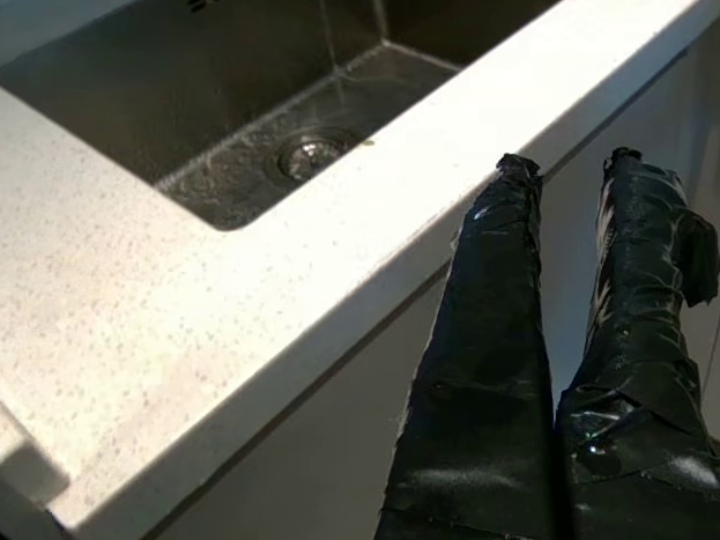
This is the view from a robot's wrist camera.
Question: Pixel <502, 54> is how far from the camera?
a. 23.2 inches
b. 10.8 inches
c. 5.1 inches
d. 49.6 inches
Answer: a.

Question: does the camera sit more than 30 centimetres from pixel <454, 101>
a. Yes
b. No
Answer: a.

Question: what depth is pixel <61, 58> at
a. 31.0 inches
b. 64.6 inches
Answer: a.

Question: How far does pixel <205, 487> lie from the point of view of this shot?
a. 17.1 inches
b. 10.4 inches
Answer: a.

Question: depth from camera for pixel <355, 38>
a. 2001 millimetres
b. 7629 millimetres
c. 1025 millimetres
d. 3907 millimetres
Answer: c.

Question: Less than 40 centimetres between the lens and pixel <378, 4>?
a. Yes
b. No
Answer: b.

